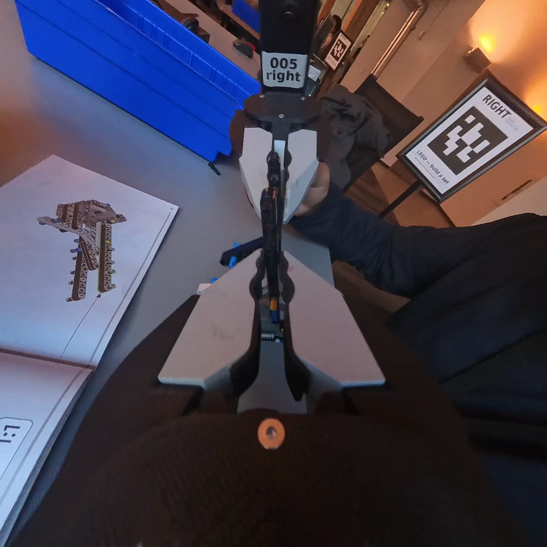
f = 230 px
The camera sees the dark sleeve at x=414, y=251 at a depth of 37cm.
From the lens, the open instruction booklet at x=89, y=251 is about 20cm away.
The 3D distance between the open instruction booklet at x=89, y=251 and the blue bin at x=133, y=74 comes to 27cm.
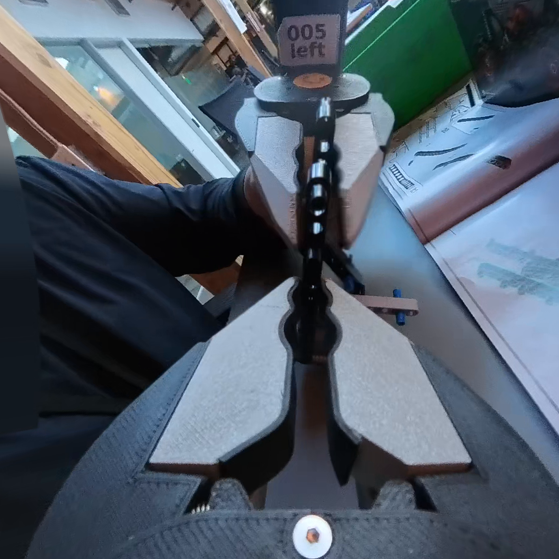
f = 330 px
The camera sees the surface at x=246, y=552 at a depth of 4cm.
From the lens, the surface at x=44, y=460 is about 26cm away.
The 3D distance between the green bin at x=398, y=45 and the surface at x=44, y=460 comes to 55cm.
